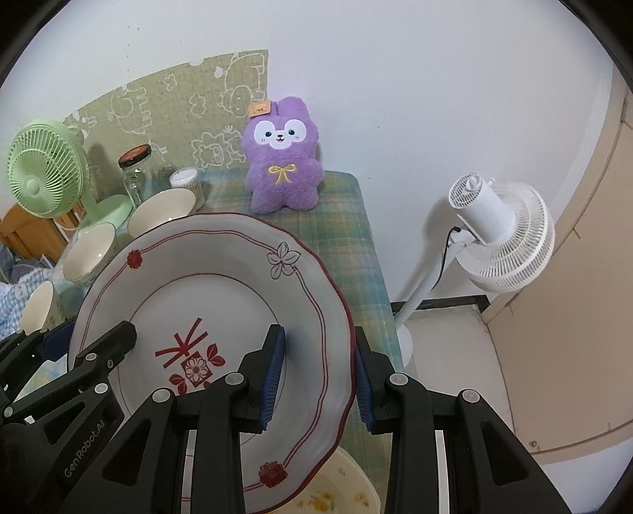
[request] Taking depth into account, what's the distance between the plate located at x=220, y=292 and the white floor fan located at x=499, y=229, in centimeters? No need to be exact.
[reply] 54 centimeters
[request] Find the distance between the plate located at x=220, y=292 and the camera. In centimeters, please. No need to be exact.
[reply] 14 centimeters
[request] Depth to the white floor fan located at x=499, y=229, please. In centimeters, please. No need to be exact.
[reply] 41 centimeters
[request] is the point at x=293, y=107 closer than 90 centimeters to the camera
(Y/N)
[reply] Y
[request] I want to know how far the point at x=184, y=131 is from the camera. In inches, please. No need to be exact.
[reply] 16 inches
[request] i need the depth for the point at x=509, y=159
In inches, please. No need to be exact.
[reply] 18 inches
